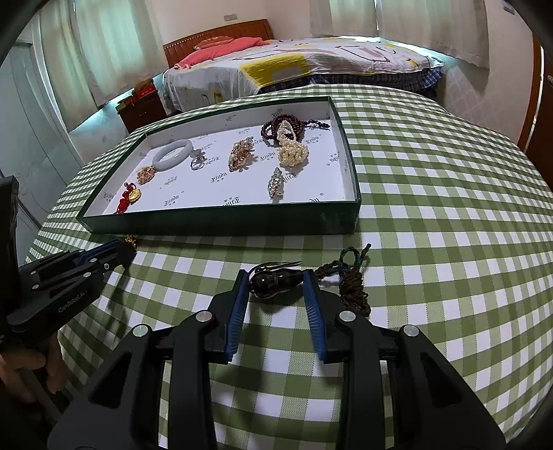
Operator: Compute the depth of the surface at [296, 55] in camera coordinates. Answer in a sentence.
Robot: The camera sees the surface at [296, 55] at a depth of 51 centimetres.
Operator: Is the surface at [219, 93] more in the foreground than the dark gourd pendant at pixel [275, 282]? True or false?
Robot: False.
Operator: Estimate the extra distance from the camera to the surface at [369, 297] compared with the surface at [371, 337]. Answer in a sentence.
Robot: The surface at [369, 297] is farther from the camera than the surface at [371, 337] by 6 centimetres.
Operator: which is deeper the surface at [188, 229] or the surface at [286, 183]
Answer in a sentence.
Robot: Of the surface at [188, 229] and the surface at [286, 183], the more remote from the camera is the surface at [286, 183].
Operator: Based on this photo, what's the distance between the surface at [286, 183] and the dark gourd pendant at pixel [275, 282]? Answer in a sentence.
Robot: The distance of the surface at [286, 183] from the dark gourd pendant at pixel [275, 282] is about 11 centimetres.
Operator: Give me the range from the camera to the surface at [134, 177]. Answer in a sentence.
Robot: The camera sees the surface at [134, 177] at a depth of 28 centimetres.
